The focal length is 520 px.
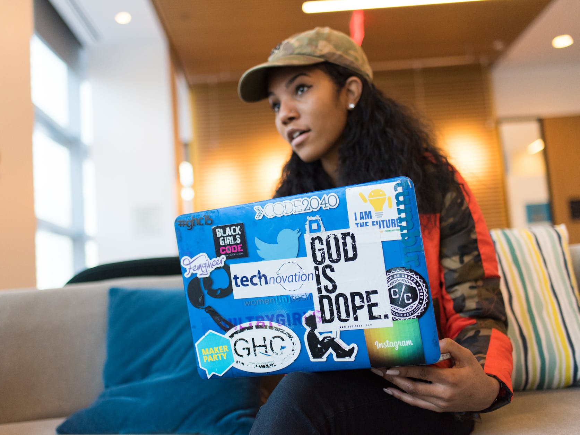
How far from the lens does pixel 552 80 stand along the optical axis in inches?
200

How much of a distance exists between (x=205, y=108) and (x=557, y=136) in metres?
3.40

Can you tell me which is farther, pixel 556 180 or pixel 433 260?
pixel 556 180

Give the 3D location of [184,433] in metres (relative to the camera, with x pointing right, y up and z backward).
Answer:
(-0.25, -0.51, -1.23)

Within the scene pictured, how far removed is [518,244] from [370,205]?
2.97 feet

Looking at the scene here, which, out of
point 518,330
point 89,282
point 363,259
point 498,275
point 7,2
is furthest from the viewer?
point 7,2

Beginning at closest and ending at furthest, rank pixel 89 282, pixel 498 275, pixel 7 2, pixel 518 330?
1. pixel 498 275
2. pixel 518 330
3. pixel 89 282
4. pixel 7 2

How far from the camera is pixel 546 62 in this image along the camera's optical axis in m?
5.01

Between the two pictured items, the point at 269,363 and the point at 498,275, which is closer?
the point at 269,363

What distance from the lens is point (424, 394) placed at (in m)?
0.80

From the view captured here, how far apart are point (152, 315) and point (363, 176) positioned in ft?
2.34

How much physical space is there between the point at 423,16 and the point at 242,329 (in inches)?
157

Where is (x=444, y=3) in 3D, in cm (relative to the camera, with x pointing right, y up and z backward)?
(117, 161, -396)

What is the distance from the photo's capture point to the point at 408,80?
5.09m

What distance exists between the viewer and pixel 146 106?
14.6ft

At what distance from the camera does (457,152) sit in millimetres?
4975

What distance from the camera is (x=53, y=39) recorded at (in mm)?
3819

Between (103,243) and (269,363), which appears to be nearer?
(269,363)

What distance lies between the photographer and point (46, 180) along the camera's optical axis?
12.3 ft

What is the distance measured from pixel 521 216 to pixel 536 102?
114 cm

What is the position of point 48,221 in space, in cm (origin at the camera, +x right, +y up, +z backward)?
(-168, -3, -363)

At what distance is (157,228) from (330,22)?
217 cm

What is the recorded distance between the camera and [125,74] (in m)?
4.51
